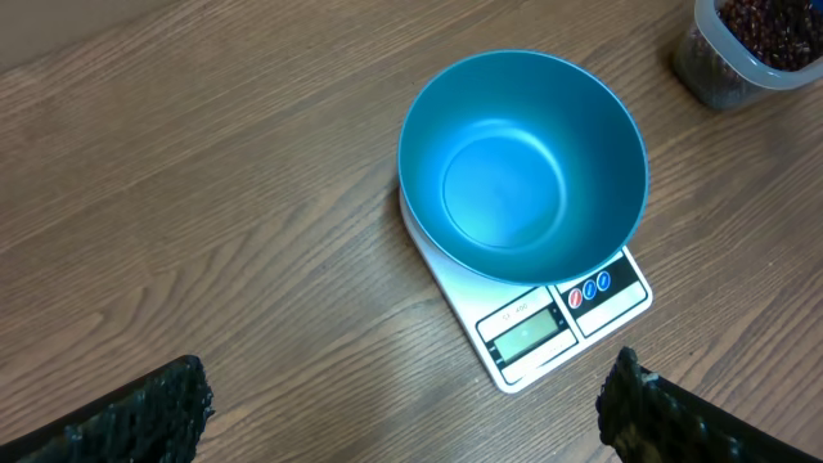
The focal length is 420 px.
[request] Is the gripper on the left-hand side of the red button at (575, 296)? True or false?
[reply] true
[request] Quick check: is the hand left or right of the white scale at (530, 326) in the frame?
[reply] left
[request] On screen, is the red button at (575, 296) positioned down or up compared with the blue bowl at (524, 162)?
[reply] down
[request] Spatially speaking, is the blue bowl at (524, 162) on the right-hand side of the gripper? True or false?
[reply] true
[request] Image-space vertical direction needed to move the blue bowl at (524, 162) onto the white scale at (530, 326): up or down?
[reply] down
